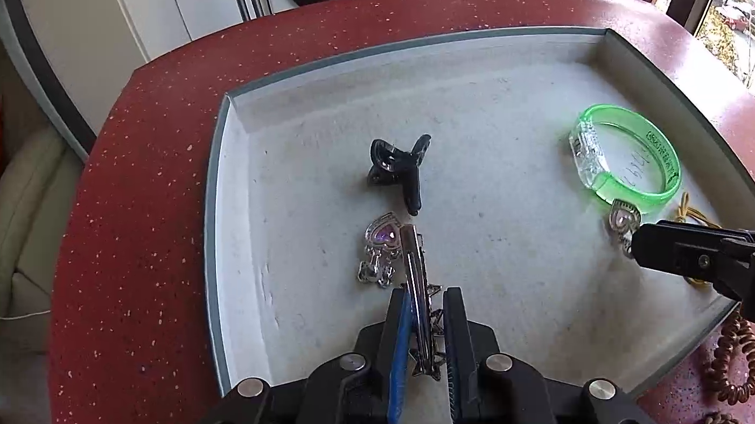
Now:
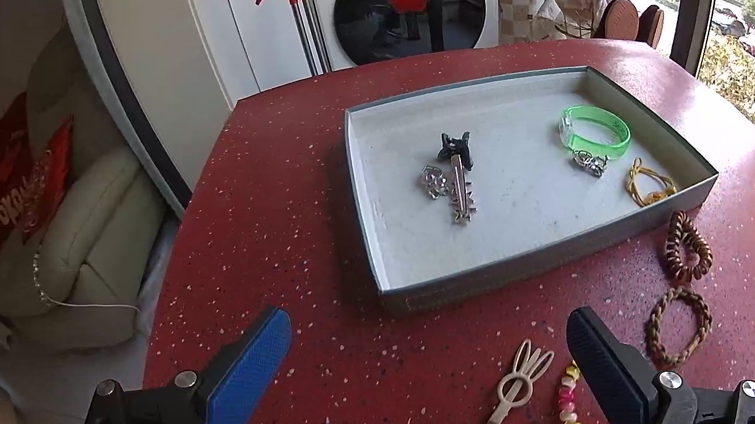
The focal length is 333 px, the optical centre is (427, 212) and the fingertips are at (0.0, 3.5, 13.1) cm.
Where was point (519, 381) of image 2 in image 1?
out of view
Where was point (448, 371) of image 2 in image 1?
out of view
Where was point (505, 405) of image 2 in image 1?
out of view
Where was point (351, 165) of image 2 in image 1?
[217, 200]
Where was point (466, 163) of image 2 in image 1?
[413, 202]
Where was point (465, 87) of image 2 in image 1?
[421, 47]
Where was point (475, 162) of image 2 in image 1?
[433, 194]
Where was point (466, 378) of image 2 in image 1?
out of view
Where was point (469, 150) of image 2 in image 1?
[420, 175]
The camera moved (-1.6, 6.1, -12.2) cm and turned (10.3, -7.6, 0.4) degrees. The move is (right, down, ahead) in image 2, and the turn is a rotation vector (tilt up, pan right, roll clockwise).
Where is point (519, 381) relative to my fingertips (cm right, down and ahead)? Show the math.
Match in image 1: out of view, so can't triangulate
Estimated depth ≈ 16.0 cm
Right of the camera ≈ 5.0 cm
Down from the camera ≈ 9.2 cm
From the fingertips = (right, down, depth) − fingertips = (5.0, 9.2, 16.0) − (0.0, 3.5, 13.1) = (5.0, 5.7, 2.9) cm
Between the fingers? no
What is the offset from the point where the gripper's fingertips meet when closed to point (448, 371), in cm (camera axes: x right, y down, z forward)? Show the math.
Match in image 1: out of view, so can't triangulate
Estimated depth ≈ 17.3 cm
Right of the camera ≈ 1.2 cm
Down from the camera ≈ 9.0 cm
From the fingertips = (right, down, depth) − fingertips = (1.2, 9.0, 17.3) − (0.0, 3.5, 13.1) = (1.2, 5.5, 4.2) cm
Between the fingers? no
